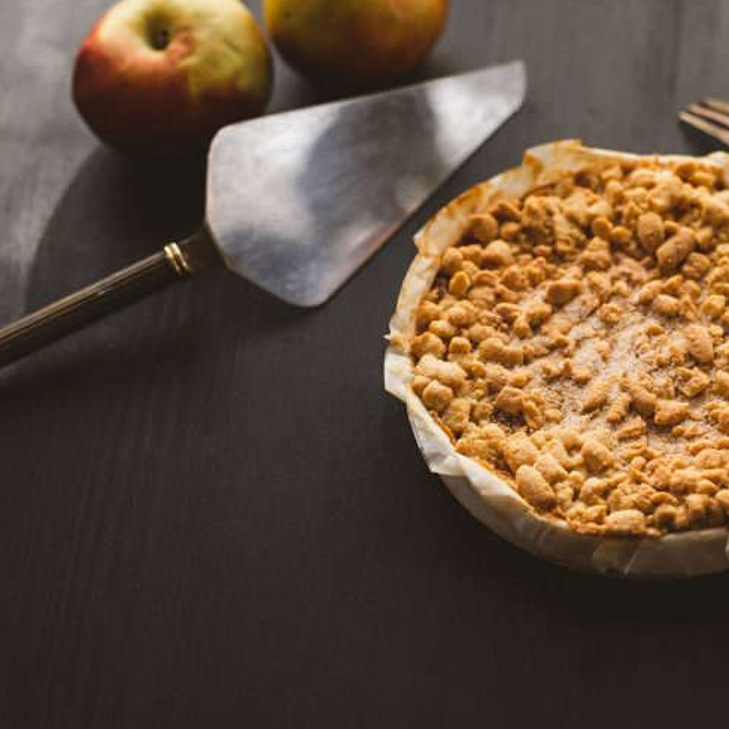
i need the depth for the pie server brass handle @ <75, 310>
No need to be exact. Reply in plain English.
The z-distance from the camera to the pie server brass handle @ <75, 310> is 67 centimetres.
